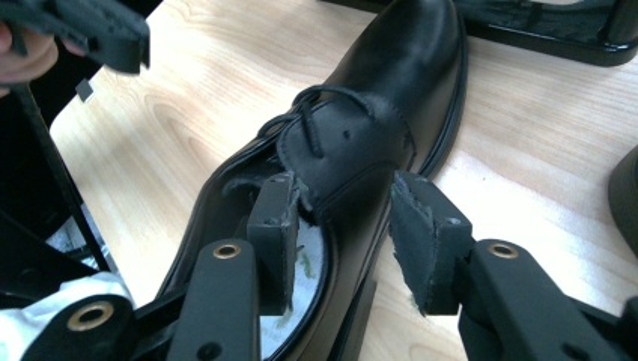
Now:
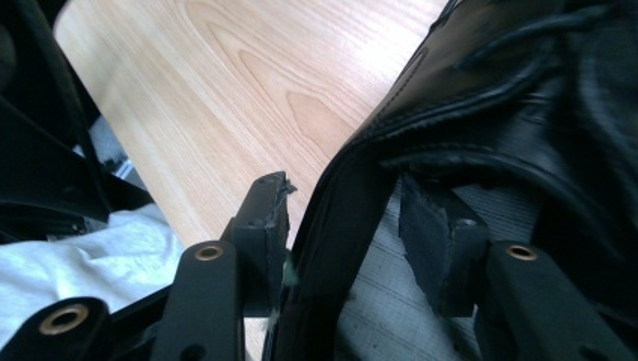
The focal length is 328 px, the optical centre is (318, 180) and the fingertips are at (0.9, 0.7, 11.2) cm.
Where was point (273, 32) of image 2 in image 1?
[213, 124]
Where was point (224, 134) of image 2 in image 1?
[172, 200]
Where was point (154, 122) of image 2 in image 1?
[119, 194]
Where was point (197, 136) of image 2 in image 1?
[152, 202]
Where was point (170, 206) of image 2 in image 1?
[124, 260]
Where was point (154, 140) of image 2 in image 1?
[117, 208]
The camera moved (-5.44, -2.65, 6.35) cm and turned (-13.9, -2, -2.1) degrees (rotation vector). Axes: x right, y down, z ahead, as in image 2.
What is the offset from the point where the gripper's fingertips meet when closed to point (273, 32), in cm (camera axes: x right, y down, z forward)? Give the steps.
Same point in image 1: (213, 124)
Lens distortion: small
Corrected for the turn = (213, 124) rotated by (13.9, 2, 2.1) degrees = (222, 34)
Shift in x = 222 - 273 = -51 px
Pixels from centre = 222 - 318 = -96 px
Depth = (focal length * move right - pixels from centre * move ahead) / shift = (328 * (-5.44) - (-96) * 6.35) / (-51) = (-1784.32 - (-609.6)) / (-51) = -1174.72 / (-51) = 23.0 cm
Right of the camera = (x - centre x) * depth / focal length = (273 - 318) * 23.0 / 328 = -3.2 cm
Down from the camera = (y - centre y) * depth / focal length = (32 - 180) * 23.0 / 328 = -10.4 cm
Offset = (right, down, depth) - fingertips = (-3.2, -10.4, 23.0) - (0.9, 0.7, 11.2) = (-4.1, -11.1, 11.8) cm
Between the fingers? no
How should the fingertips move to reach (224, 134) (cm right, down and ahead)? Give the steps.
Same point in image 1: (172, 200)
Lens distortion: small
Corrected for the turn = (172, 200) rotated by (13.9, 2, 2.1) degrees = (184, 115)
Shift in x = 184 - 224 = -40 px
Pixels from centre = 184 - 318 = -134 px
Depth = (focal length * move right - pixels from centre * move ahead) / shift = (328 * (-5.44) - (-134) * 6.35) / (-40) = (-1784.32 - (-850.9)) / (-40) = -933.42 / (-40) = 23.3 cm
Right of the camera = (x - centre x) * depth / focal length = (224 - 318) * 23.3 / 328 = -6.7 cm
Down from the camera = (y - centre y) * depth / focal length = (134 - 180) * 23.3 / 328 = -3.3 cm
Offset = (right, down, depth) - fingertips = (-6.7, -3.3, 23.3) - (0.9, 0.7, 11.2) = (-7.6, -4.0, 12.1) cm
Between the fingers? no
